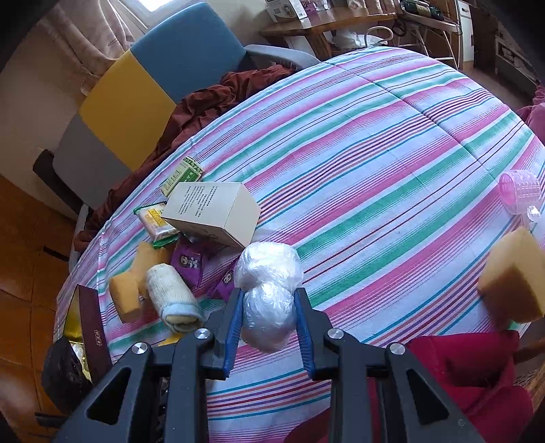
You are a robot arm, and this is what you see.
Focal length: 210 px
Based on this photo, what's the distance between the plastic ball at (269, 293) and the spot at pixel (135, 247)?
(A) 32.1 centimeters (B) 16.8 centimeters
A
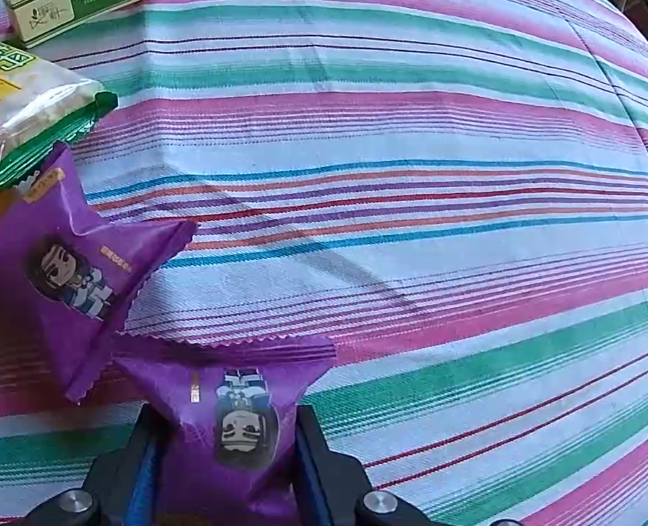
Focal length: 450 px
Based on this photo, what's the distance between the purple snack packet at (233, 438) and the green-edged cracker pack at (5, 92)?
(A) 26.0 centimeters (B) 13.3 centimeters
B
